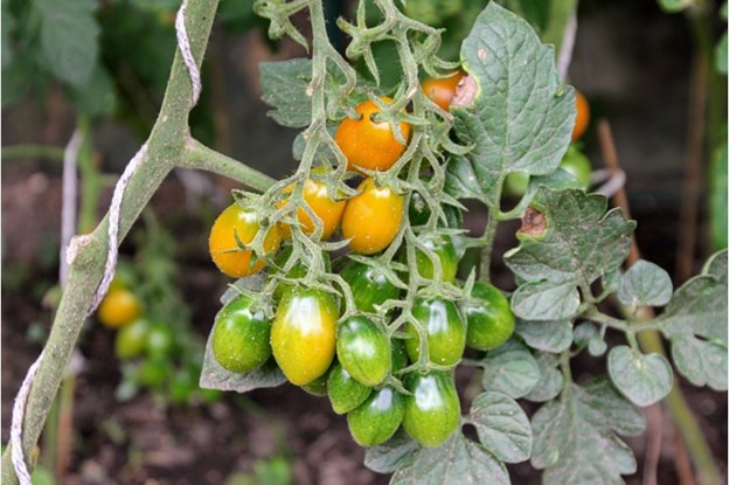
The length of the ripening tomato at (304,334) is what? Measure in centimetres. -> 3.8cm
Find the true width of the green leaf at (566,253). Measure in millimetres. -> 40mm
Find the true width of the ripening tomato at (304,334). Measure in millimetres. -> 25mm
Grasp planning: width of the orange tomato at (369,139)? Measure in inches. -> 1.1in
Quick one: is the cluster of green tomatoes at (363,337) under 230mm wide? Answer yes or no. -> Yes
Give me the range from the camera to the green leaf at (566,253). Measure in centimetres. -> 58.8cm
